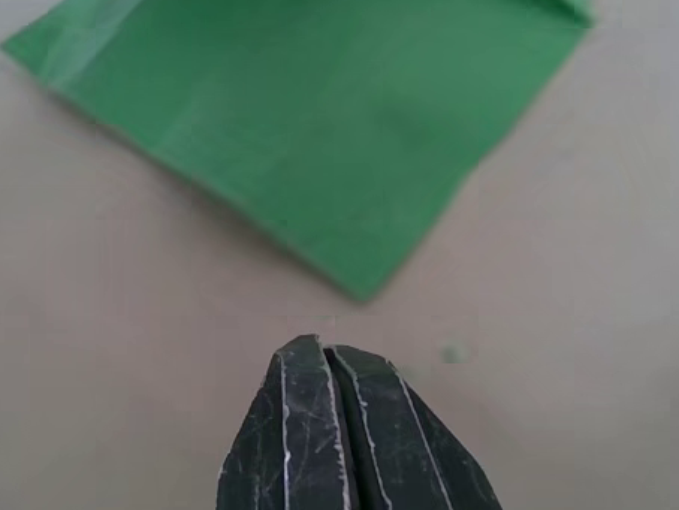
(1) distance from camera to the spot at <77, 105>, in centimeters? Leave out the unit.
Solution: 18.3
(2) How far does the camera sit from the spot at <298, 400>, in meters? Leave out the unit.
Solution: 0.070
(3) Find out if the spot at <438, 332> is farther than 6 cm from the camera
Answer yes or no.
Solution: Yes.
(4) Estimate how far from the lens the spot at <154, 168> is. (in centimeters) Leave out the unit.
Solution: 16.6
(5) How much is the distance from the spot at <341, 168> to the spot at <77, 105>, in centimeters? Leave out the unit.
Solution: 9.7
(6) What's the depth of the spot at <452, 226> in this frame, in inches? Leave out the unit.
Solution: 5.3
